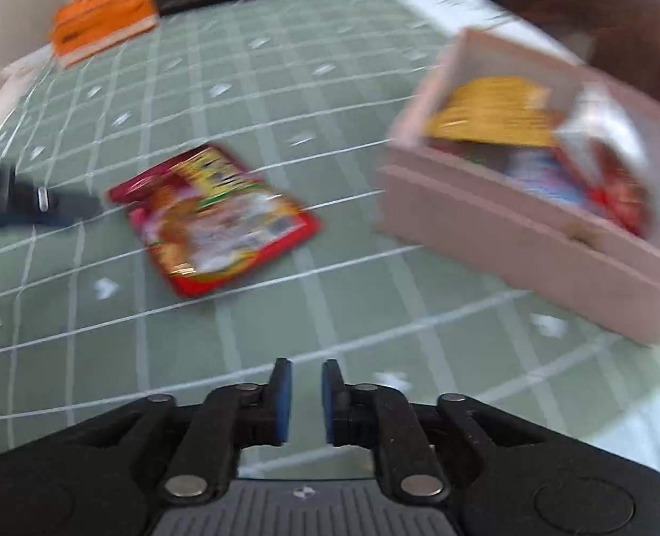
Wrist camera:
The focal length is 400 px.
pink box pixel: (539,234)
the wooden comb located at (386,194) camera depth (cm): not found
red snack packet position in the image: (213,218)
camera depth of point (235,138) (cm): 30
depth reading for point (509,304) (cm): 21
